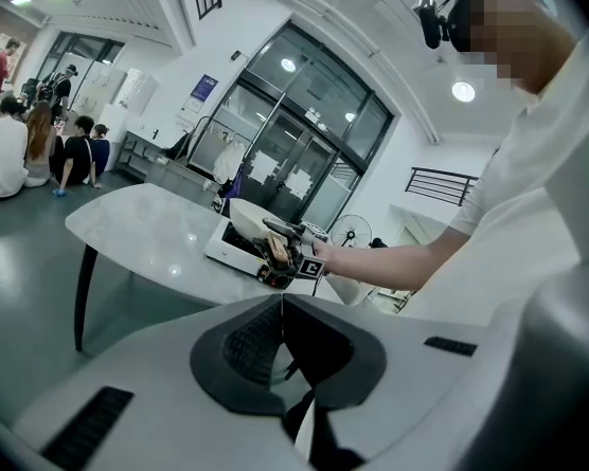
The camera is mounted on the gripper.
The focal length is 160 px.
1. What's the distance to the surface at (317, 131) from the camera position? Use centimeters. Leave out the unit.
295
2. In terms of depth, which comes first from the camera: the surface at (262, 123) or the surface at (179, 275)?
surface at (179, 275)
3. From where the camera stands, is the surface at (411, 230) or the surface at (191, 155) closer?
surface at (191, 155)
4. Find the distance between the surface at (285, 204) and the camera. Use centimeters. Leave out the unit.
338
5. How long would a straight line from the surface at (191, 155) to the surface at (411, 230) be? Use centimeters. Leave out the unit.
613
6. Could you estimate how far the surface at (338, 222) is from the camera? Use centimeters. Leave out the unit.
357
